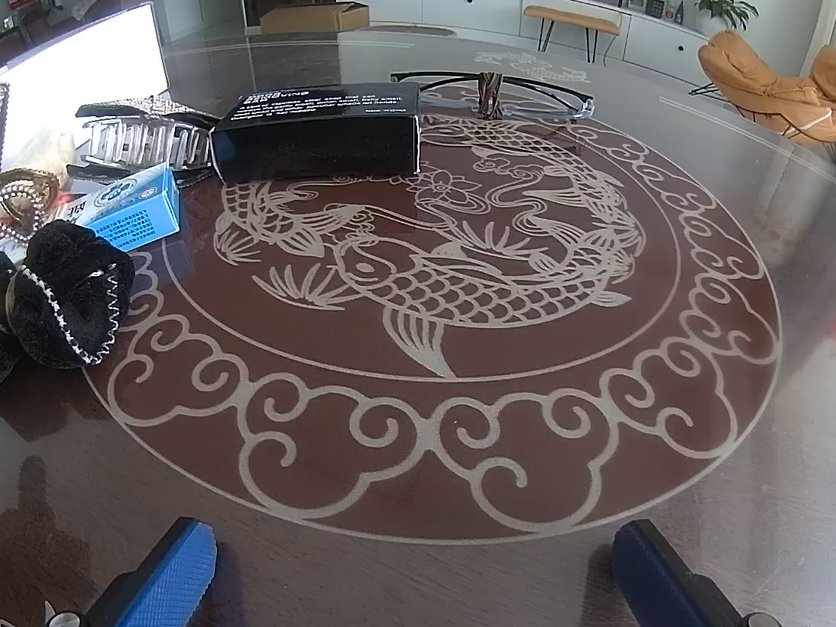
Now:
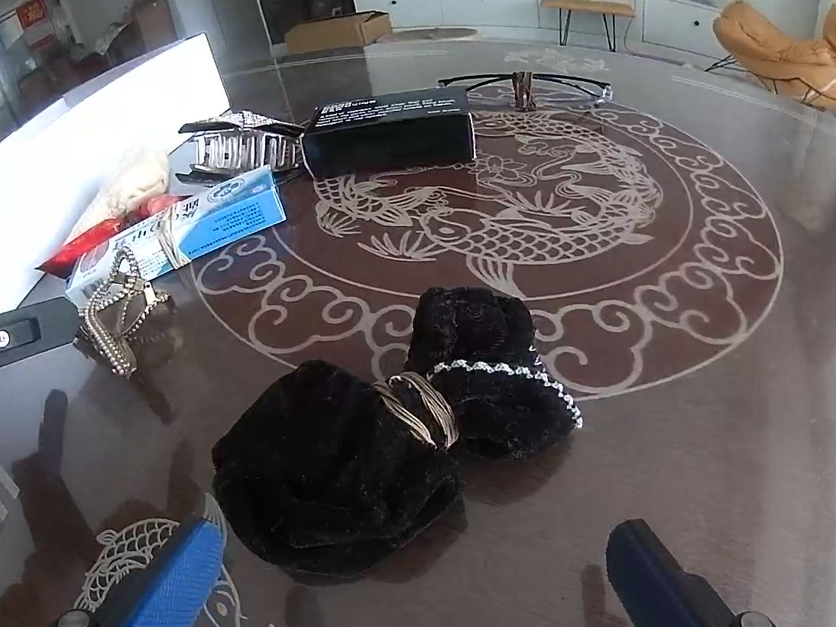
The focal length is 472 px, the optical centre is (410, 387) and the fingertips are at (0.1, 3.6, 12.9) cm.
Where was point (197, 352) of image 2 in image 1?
[50, 407]
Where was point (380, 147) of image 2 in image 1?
[305, 150]
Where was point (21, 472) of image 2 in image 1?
out of view
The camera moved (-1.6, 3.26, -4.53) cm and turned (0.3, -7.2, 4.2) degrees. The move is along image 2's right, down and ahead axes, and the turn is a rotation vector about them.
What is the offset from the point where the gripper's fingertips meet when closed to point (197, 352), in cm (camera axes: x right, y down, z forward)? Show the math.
In image 1: (50, 407)
Lens distortion: too large to triangulate
Estimated depth: about 19.6 cm
Right of the camera: about -9.6 cm
Down from the camera: about -1.6 cm
From the fingertips = (right, down, depth) - fingertips = (-9.6, -1.6, 19.6) - (0.1, 3.6, 12.9) = (-9.7, -5.2, 6.7) cm
Between the fingers? no
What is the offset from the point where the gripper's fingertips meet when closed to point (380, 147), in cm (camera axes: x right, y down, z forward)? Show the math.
In image 1: (305, 150)
Lens distortion: too large to triangulate
Estimated depth: about 25.1 cm
Right of the camera: about -1.8 cm
Down from the camera: about -14.1 cm
From the fingertips = (right, down, depth) - fingertips = (-1.8, -14.1, 25.1) - (0.1, 3.6, 12.9) = (-1.9, -17.7, 12.2) cm
Between the fingers? no
